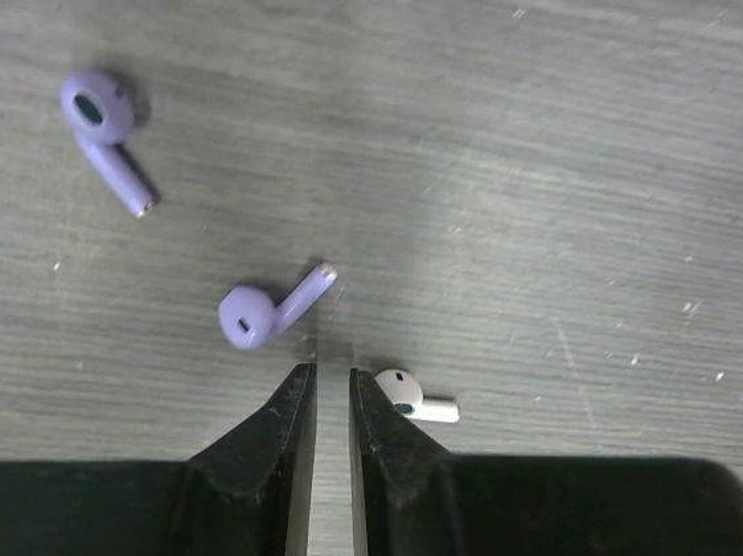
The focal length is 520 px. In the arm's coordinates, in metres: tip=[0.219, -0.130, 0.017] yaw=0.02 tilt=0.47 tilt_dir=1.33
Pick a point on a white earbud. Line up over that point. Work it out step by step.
White earbud: at (414, 394)
Where the gripper would land: (327, 366)
Gap right in the picture ≈ 0.027 m
Gap up in the picture ≈ -0.009 m
Picture right, in the arm's axes = (cos(yaw), sin(yaw)) = (cos(0.02), sin(0.02)) = (1.000, 0.020)
Picture up, in the arm's axes = (-sin(yaw), cos(yaw)) = (-0.020, 1.000)
Move = gap right × picture right + gap up × picture up = 0.027 × (1.000, 0.020) + (-0.009) × (-0.020, 1.000) = (0.027, -0.008) m
Goal = tip + move = (0.219, -0.130) + (0.027, -0.008) = (0.246, -0.138) m
Length of the move = √(0.027² + (-0.008)²) = 0.028 m
Lined up already (within 0.02 m)? 0.028 ≥ 0.02, so no
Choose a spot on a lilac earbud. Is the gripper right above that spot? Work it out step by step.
Lilac earbud: at (266, 311)
Where the gripper would land: (327, 366)
Gap right in the picture ≈ -0.017 m
Gap up in the picture ≈ 0.023 m
Picture right, in the arm's axes = (cos(yaw), sin(yaw)) = (cos(0.02), sin(0.02)) = (1.000, 0.020)
Picture up, in the arm's axes = (-sin(yaw), cos(yaw)) = (-0.020, 1.000)
Move = gap right × picture right + gap up × picture up = -0.017 × (1.000, 0.020) + 0.023 × (-0.020, 1.000) = (-0.017, 0.023) m
Goal = tip + move = (0.219, -0.130) + (-0.017, 0.023) = (0.202, -0.107) m
Length of the move = √((-0.017)² + 0.023²) = 0.029 m
Lined up (within 0.02 m)? 0.029 ≥ 0.02, so no
